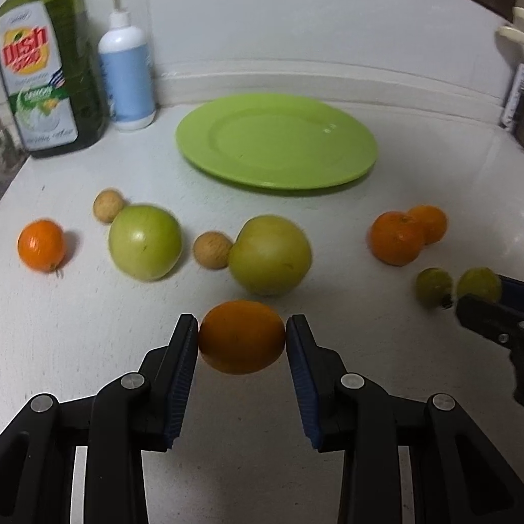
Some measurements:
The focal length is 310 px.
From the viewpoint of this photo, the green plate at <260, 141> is 33.6 centimetres away.
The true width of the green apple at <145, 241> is 4.8 centimetres.
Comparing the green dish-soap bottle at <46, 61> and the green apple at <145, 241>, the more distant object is the green dish-soap bottle.
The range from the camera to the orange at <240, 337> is 10.8 centimetres.
